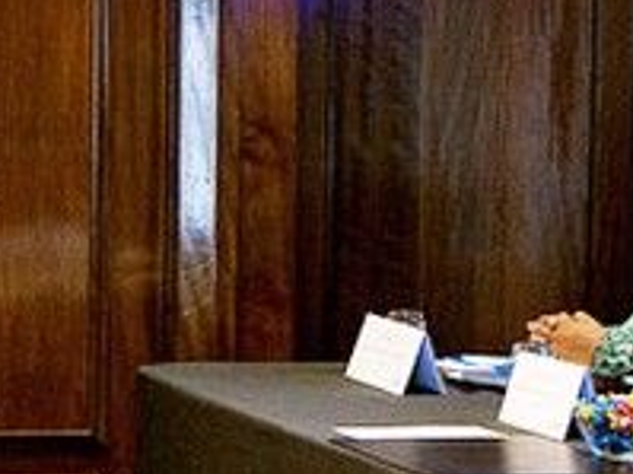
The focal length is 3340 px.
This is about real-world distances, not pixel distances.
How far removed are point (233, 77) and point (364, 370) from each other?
718 mm

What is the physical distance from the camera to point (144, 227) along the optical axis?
546cm

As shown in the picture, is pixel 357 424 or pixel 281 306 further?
pixel 281 306

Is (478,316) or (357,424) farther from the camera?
(478,316)

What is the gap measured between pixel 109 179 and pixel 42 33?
10.2 inches

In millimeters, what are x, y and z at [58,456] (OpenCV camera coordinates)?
(-420, 359, 5521)

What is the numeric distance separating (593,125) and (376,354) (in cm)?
137

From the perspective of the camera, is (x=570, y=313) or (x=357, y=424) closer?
(x=357, y=424)

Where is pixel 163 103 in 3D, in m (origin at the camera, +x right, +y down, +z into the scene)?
(-0.25, -0.22, 5.44)

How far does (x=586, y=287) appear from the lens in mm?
6189

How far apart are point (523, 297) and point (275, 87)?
0.89 metres

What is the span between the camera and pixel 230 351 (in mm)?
5500

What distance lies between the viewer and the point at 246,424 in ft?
14.8

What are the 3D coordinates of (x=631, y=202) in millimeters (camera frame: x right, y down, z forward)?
(583, -65, 6172)

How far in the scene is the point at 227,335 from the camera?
549 centimetres

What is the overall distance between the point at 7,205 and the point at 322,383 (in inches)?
30.0

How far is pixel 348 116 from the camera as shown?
6.09 meters

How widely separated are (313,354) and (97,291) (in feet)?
2.43

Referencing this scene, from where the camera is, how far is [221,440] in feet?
15.2

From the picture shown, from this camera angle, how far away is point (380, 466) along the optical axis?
3.92 metres

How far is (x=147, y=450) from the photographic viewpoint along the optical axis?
505 cm
